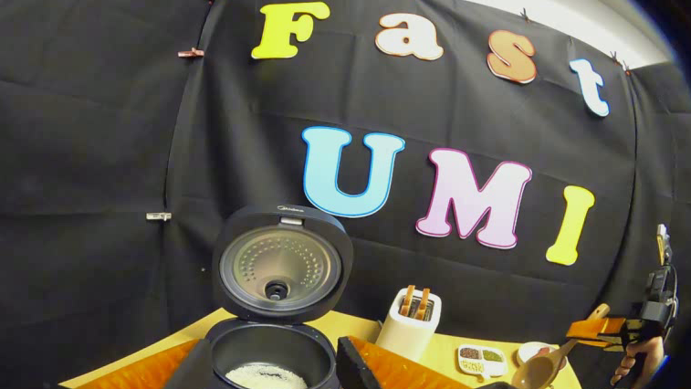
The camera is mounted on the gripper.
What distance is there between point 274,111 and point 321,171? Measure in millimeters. about 300 mm
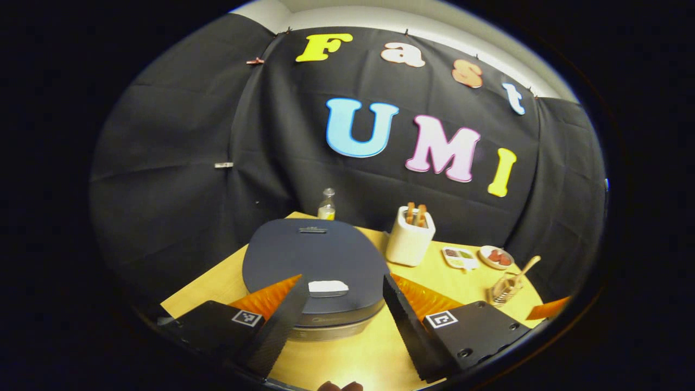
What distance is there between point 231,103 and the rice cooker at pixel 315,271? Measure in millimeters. about 985 mm
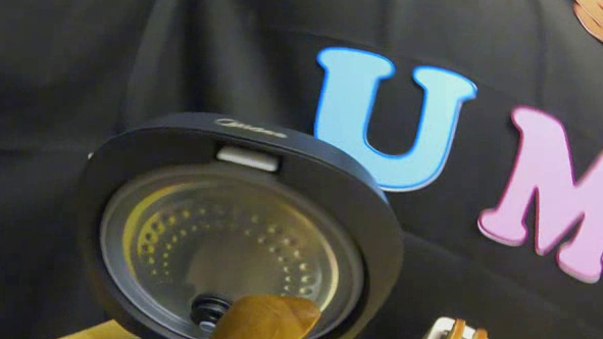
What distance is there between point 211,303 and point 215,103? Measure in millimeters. about 535 mm
